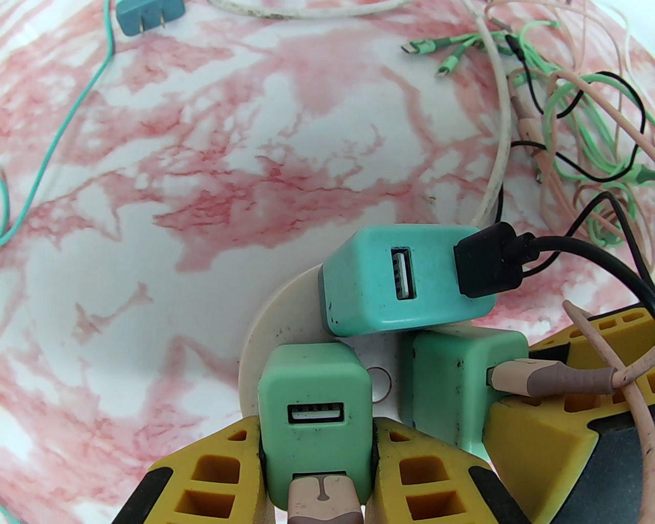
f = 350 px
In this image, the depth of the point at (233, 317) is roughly 15.0 centimetres.
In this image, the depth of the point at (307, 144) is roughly 15.9 centimetres.
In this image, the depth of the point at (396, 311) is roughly 7.7 centimetres.
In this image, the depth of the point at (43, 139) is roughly 14.1 centimetres.
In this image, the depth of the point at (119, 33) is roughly 15.1 centimetres.
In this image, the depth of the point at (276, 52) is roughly 16.2 centimetres.
